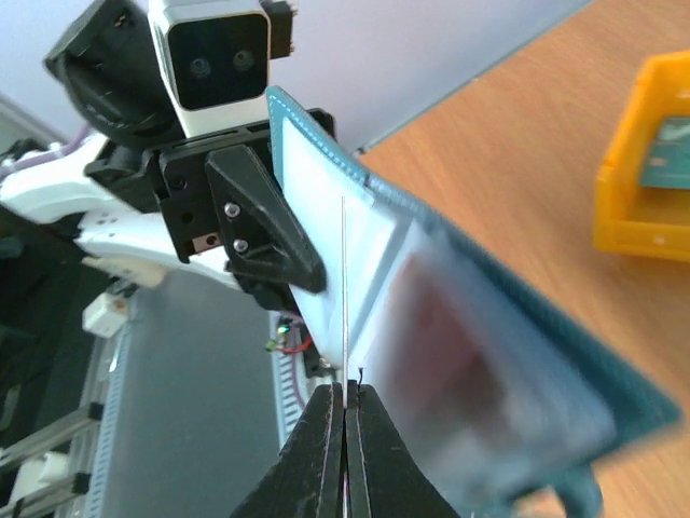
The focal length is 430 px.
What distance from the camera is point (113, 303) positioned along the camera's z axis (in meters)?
0.82

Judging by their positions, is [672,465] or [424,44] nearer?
[672,465]

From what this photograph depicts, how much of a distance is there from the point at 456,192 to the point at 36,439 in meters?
0.86

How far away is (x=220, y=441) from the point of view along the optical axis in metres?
0.55

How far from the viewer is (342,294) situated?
16.0 centimetres

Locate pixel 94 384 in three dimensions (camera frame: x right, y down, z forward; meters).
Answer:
(-0.464, 0.241, 0.786)

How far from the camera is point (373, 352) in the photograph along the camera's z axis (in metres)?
0.15

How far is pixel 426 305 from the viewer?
0.12 m

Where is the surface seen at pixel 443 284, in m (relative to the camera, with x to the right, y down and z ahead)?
(0.028, 0.008, 0.117)

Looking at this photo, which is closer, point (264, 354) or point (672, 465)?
point (672, 465)

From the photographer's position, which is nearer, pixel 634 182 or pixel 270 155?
pixel 270 155

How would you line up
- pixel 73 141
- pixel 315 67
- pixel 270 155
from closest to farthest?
pixel 270 155 → pixel 73 141 → pixel 315 67

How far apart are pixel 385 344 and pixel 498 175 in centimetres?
42.4

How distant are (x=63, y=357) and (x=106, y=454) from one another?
257.8cm

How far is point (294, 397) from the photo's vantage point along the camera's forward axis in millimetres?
512

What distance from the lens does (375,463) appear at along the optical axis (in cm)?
6.2

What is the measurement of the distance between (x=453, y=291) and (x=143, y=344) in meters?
0.76

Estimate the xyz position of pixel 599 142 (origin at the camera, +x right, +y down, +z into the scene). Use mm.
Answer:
(280, -123, 456)

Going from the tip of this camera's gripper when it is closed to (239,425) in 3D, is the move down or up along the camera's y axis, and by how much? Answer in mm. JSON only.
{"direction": "down", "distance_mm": 184}

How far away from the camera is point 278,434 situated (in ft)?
1.64

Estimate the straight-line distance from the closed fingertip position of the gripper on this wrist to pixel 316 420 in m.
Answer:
0.02

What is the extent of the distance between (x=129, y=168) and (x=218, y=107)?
147 mm

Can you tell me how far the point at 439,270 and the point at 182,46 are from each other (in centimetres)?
13.0

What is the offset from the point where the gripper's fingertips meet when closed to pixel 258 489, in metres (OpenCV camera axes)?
(-0.012, -0.003, -0.040)

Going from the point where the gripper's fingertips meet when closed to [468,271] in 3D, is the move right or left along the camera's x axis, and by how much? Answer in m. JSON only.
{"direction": "right", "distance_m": 0.032}

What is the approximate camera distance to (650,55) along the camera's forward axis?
47.4 cm

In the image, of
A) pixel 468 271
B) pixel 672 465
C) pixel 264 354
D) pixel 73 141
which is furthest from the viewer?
pixel 264 354
